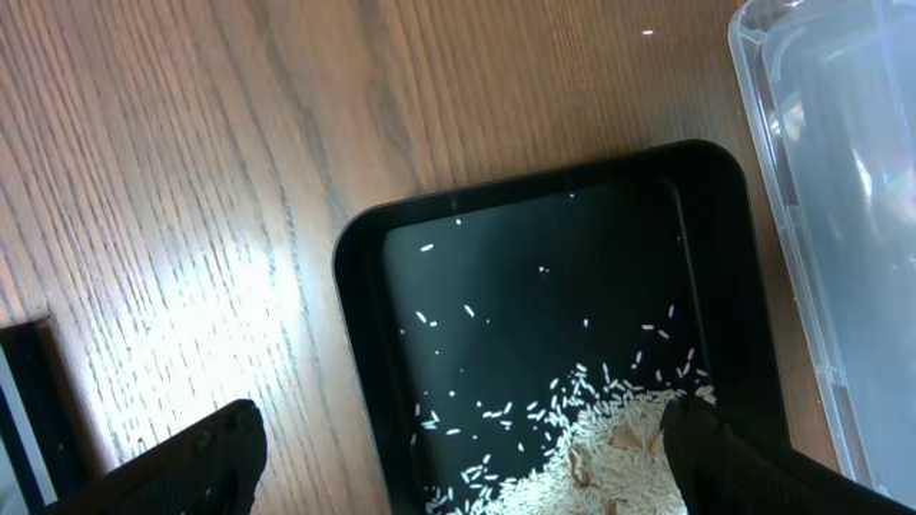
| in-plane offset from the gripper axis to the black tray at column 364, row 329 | Left by 46 mm, down by 55 mm |
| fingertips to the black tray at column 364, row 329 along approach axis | 111 mm |
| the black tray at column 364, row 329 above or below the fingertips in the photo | Above |
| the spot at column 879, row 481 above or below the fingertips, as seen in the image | Below |
